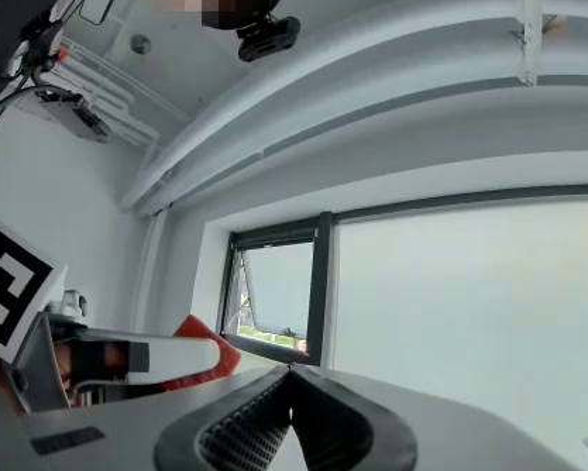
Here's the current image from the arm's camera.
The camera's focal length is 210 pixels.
Relative to the camera, the point at <123, 223> sits at a depth of one hundred eighty centimetres.
The distance from the camera to the point at <92, 275> is one hundred fifty-one centimetres.
From the point at <92, 275> to the point at <381, 260> it is two hundred thirty-seven centimetres.
The point at <466, 305> sits seventy-nine centimetres from the camera.
From where the picture was taken, the point at <119, 239> is about one hundred seventy-six centimetres away.
